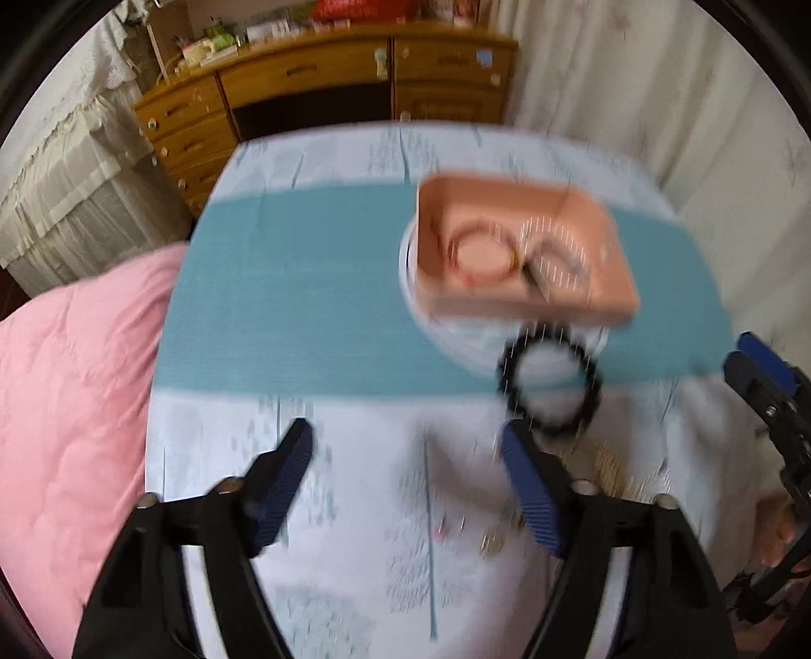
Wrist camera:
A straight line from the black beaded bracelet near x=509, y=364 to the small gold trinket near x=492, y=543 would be 0.127 m long.
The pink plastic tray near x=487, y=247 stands 0.046 m high.
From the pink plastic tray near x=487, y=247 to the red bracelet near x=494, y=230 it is 0.023 m.
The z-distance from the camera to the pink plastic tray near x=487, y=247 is 0.260 m.
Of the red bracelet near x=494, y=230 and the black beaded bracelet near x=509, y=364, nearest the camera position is the black beaded bracelet.
